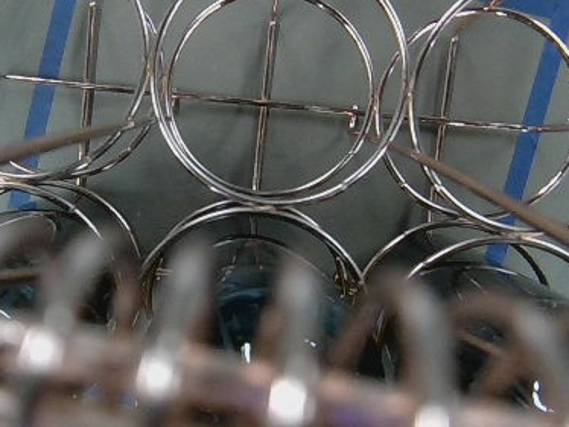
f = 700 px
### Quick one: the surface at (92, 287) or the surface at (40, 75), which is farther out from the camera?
the surface at (40, 75)

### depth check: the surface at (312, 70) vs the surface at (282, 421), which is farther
the surface at (312, 70)

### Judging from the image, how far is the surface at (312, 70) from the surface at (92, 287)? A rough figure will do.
17 centimetres

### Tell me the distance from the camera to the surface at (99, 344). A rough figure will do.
10 centimetres

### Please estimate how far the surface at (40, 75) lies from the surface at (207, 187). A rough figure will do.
10 centimetres

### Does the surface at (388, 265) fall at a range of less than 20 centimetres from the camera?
no

